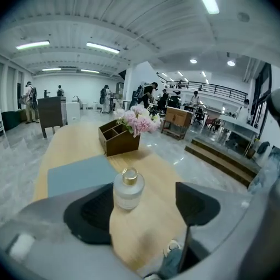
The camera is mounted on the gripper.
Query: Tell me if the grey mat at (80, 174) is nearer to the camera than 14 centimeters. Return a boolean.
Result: false
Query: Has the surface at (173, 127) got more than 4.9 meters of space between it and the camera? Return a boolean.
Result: false
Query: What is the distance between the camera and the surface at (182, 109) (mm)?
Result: approximately 1784 millimeters
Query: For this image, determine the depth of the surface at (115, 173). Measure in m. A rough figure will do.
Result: approximately 0.26 meters
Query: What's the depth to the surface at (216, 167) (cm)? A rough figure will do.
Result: approximately 115 centimeters
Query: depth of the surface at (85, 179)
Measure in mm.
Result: approximately 211 millimeters
